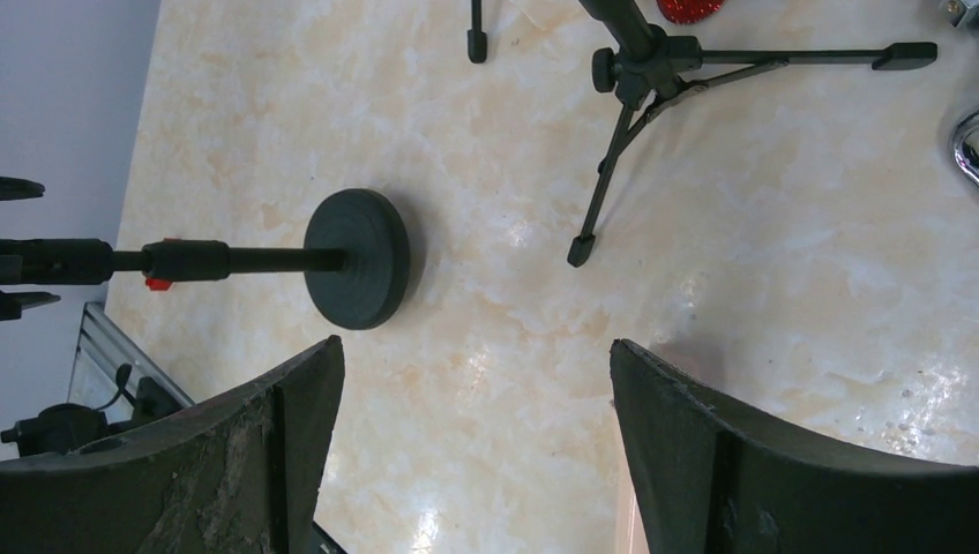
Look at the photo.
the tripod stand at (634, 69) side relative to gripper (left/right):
Right.
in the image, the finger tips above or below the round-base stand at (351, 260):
Below.
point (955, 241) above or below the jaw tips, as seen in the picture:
Above.
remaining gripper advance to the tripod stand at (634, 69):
14.6 centimeters.
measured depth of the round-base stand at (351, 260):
37.9 centimeters.
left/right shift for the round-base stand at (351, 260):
Left 10.1 centimeters.
